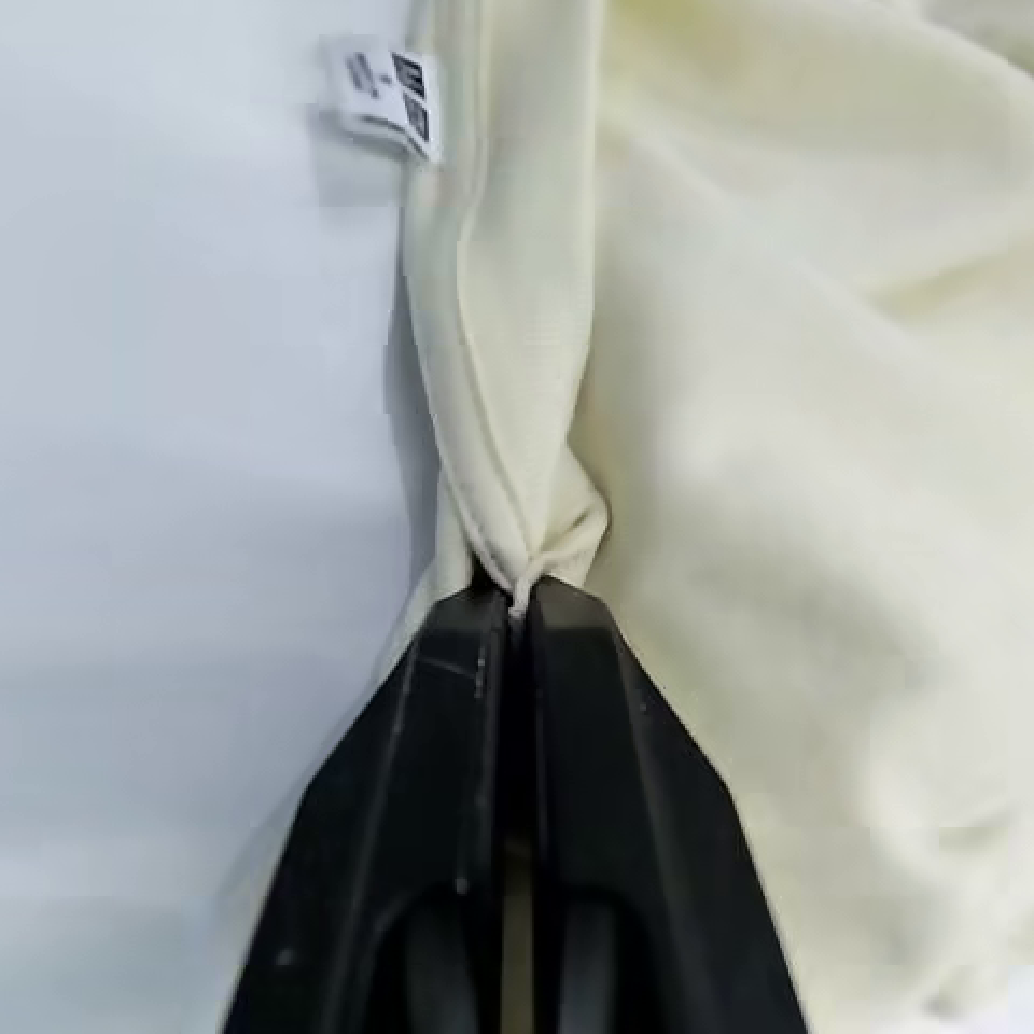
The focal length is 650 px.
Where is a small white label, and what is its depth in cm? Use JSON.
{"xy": [384, 89], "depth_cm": 9.4}
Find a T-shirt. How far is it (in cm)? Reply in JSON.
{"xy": [851, 434], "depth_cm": 10.3}
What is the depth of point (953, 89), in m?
0.121
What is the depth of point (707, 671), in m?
0.094
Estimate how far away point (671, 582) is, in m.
0.094
